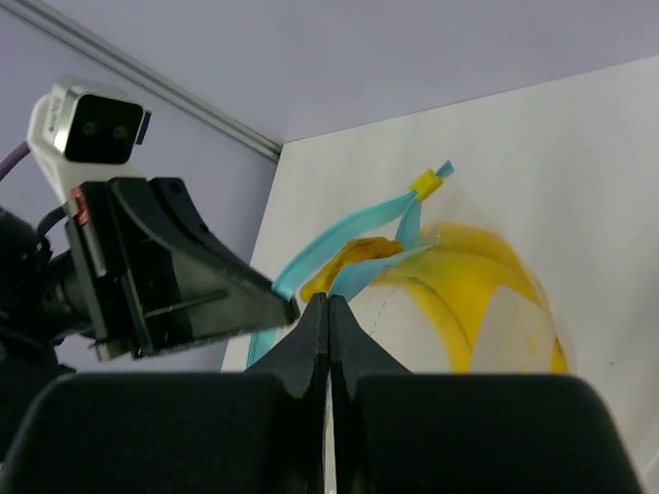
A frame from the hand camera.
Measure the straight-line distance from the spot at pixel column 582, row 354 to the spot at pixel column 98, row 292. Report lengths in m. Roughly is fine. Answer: 0.41 metres
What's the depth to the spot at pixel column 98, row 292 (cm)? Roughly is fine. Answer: 21 centimetres
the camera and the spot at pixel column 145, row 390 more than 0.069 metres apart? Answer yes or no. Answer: no
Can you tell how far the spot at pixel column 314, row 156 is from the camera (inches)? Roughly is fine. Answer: 30 inches
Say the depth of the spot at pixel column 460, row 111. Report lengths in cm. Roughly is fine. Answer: 56 centimetres
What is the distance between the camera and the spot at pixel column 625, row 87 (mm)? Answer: 425 millimetres
